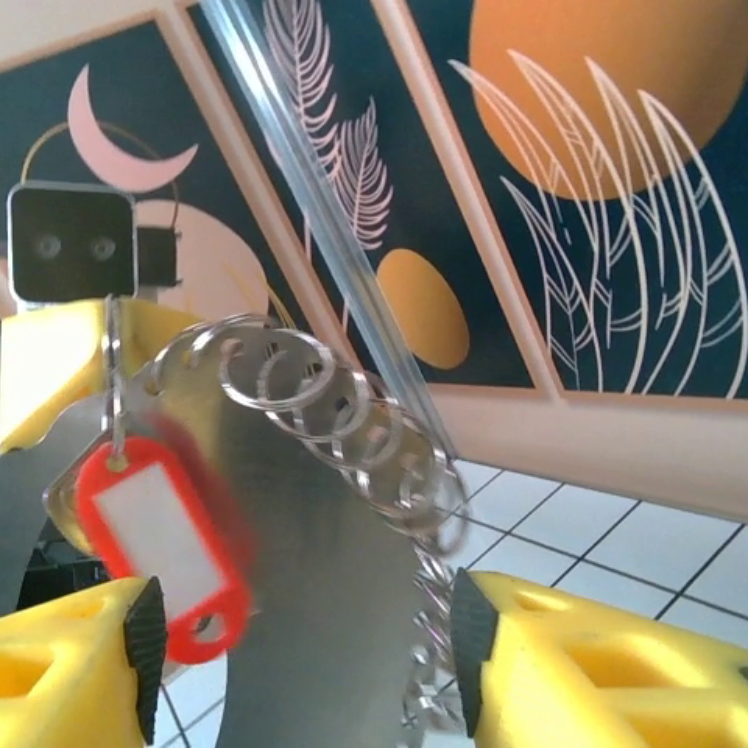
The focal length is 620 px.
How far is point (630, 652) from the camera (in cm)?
6.9
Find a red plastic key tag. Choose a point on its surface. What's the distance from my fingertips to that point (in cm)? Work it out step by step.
Where the fingertips would meet: pixel (307, 607), depth: about 9.3 cm
Red plastic key tag: pixel (164, 543), depth: about 12.3 cm
Forward = object depth - fingertip depth = 12.3 - 9.3 = 3.0 cm
Right of the fingertips: about -2.8 cm
Down from the fingertips: about -0.2 cm
Straight-line distance = sqrt(forward^2 + right^2 + down^2) = sqrt(3.0^2 + (-2.8)^2 + (-0.2)^2) = 4.1 cm
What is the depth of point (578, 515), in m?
0.657
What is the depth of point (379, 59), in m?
0.650
